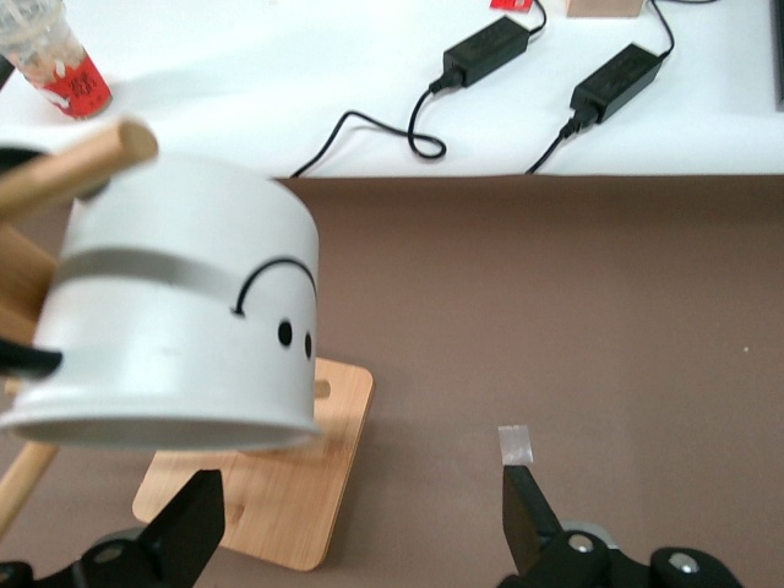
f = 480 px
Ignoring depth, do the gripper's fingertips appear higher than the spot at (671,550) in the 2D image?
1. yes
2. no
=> 1.
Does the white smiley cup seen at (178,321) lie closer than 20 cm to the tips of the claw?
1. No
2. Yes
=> 2.
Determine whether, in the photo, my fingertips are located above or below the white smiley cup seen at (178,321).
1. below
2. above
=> 1.
